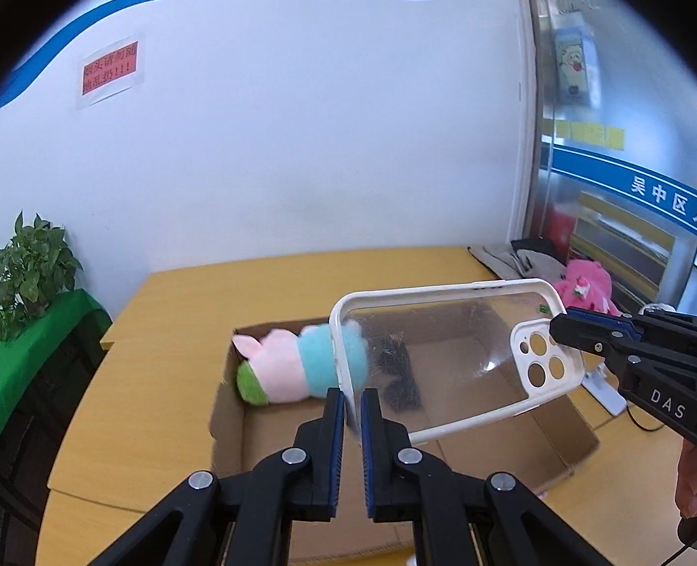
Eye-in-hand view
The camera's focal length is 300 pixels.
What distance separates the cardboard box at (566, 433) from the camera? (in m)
0.289 metres.
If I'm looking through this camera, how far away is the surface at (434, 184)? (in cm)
85.6 centimetres.
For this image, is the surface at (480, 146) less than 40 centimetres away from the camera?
No.
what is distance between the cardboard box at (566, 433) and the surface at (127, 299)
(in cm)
117.1 centimetres.
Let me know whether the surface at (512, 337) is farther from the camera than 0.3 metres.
No.
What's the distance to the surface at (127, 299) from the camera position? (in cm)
81.6 centimetres.
